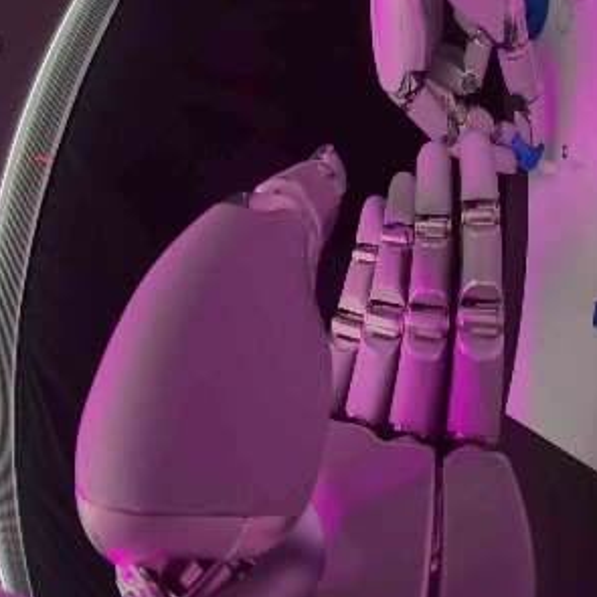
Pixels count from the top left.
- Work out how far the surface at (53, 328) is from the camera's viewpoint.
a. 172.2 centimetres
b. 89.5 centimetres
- b
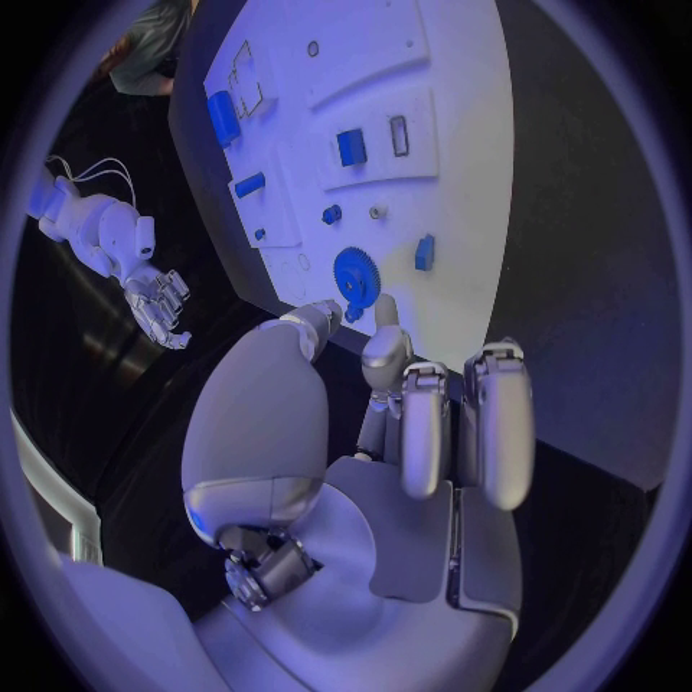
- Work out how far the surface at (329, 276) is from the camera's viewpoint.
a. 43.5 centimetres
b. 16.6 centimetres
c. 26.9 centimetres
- c
